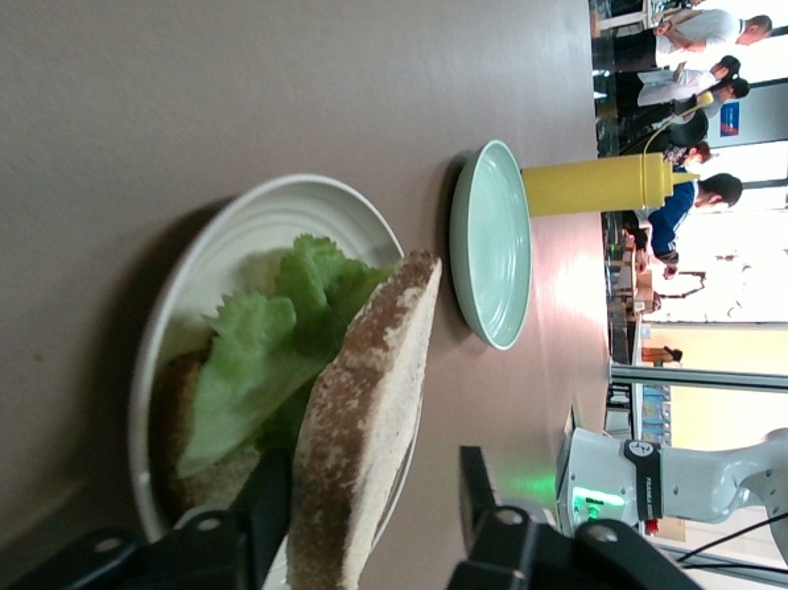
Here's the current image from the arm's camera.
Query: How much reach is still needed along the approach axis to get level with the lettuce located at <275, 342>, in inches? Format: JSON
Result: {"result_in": 1.2}
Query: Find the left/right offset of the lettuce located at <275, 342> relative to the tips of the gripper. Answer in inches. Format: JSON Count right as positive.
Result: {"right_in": -1.6}
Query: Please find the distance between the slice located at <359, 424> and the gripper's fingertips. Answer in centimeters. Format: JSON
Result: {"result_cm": 3.0}
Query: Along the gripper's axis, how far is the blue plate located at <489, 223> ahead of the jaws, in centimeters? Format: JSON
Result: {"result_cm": 37.4}
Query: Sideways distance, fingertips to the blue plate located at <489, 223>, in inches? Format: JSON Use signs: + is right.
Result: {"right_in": 3.6}
